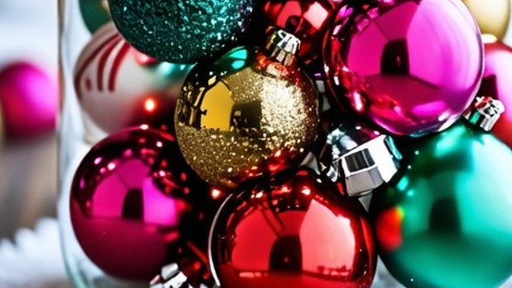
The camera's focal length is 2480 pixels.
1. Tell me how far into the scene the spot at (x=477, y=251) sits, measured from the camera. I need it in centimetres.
55.4
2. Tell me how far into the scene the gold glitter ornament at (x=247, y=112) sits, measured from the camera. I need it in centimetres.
54.4
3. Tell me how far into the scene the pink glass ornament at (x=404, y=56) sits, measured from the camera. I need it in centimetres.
53.9
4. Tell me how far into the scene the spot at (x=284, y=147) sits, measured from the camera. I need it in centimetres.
55.1
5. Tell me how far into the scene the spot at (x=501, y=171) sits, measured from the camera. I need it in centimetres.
55.8
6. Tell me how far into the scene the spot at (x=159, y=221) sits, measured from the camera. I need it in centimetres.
56.5
